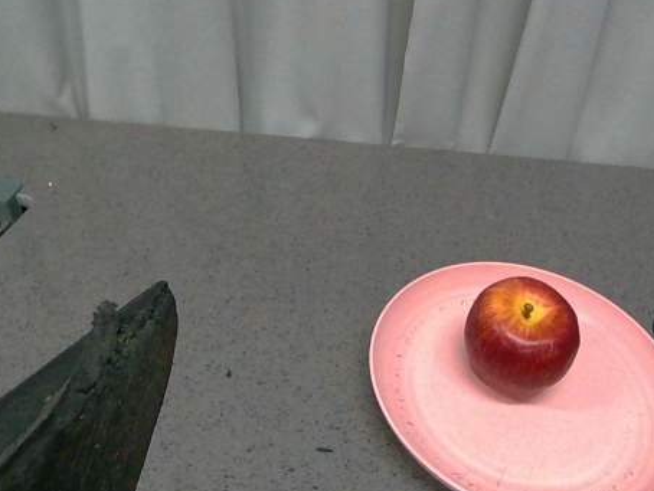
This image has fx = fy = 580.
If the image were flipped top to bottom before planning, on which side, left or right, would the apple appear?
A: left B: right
B: right

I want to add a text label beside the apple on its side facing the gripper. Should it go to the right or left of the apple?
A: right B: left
B: left

